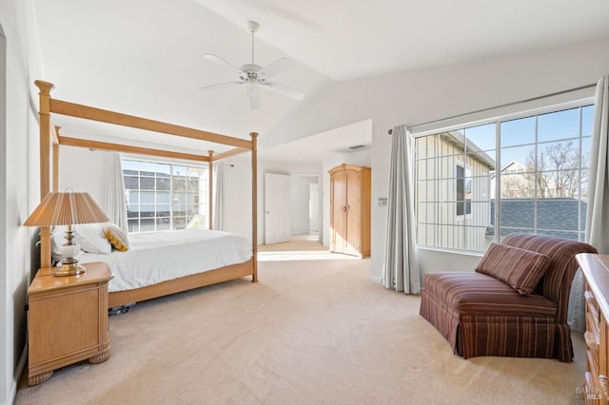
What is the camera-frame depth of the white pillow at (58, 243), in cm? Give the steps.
Opposite edges: (59, 226), (56, 260)
Real span across the line of sight ~ 32.0 cm
Span in the image = sqrt((59 - 56)**2 + (260 - 226)**2) = 34 px
Focal length ~ 260 px
Depth = focal length * real span / span in the image = 260 * 32.0 / 34 = 244.7 cm
